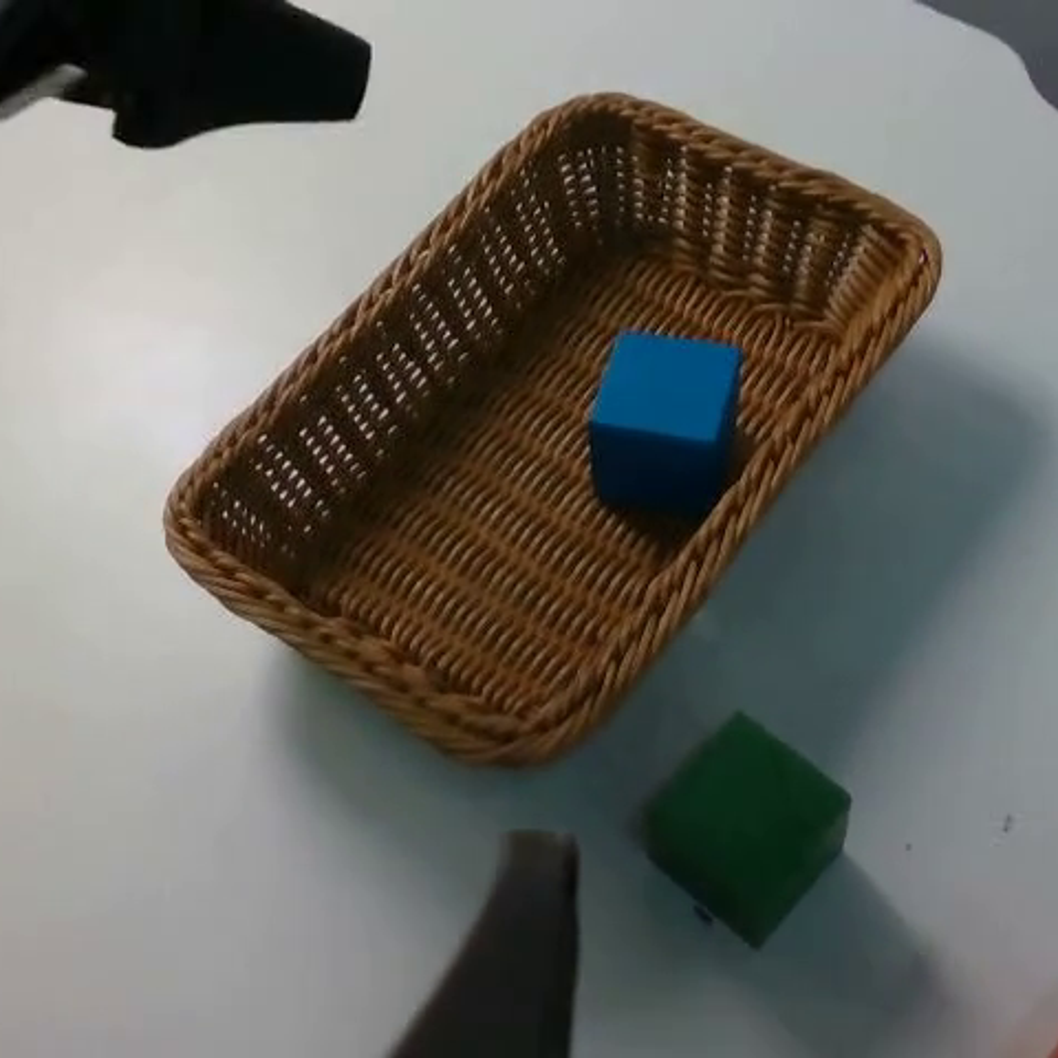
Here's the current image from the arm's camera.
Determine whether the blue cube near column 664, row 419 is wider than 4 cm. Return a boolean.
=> true
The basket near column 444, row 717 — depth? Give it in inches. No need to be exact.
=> 18 in
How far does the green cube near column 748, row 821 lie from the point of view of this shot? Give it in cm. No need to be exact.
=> 44 cm
